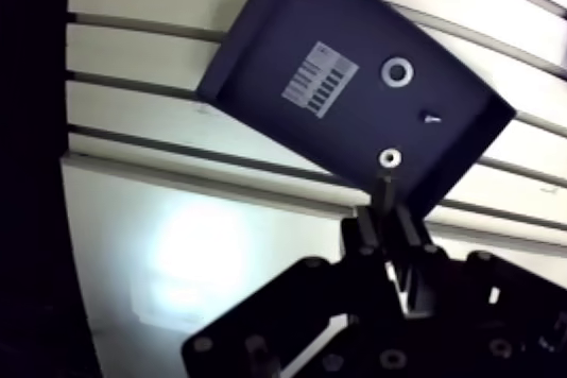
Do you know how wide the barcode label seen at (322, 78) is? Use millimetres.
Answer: 36 millimetres
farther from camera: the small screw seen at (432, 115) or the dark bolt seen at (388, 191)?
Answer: the small screw
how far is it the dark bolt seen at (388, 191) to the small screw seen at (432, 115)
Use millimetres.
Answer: 165 millimetres
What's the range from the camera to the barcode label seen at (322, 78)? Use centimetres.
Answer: 29.3 centimetres
